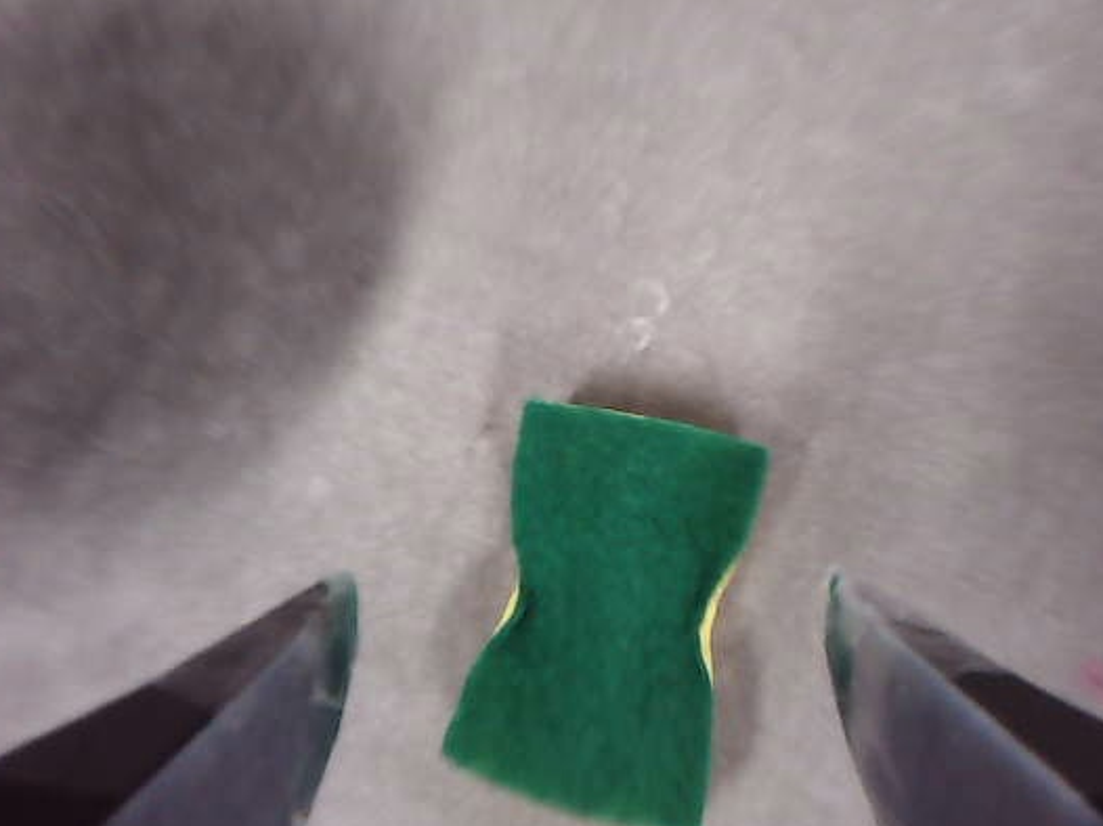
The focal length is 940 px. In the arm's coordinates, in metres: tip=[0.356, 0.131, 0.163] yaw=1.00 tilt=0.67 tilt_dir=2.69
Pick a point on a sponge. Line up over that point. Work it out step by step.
Sponge: at (584, 711)
Going straight down, the gripper lands at: (628, 643)
Error right in the picture ≈ -0.011 m
Error up in the picture ≈ -0.016 m
Picture right, in the arm's axes = (cos(yaw), sin(yaw)) = (cos(1.00), sin(1.00)) = (0.540, 0.841)
Picture up, in the arm's axes = (-sin(yaw), cos(yaw)) = (-0.841, 0.540)
Move = error right · picture right + error up · picture up = -0.011 · (0.540, 0.841) + (-0.016) · (-0.841, 0.540) = (0.008, -0.018) m
New position = tip + move = (0.356, 0.131) + (0.008, -0.018) = (0.364, 0.113) m
Length of the move = √(0.008² + (-0.018)²) = 0.01970 m
Lined up to begin with (within 0.02 m)? 0.01970 < 0.02, so yes
